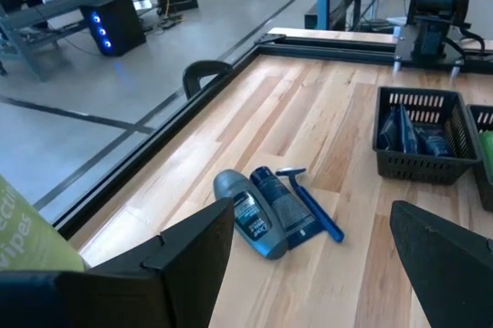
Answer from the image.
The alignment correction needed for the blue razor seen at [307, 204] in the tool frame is 0.013 meters to the right and 0.102 meters down.
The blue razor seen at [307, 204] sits 0.341 meters from the camera.
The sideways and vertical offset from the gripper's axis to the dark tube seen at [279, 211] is 0.018 meters to the left and 0.101 meters down.
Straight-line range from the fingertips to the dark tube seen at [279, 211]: 0.216 meters.
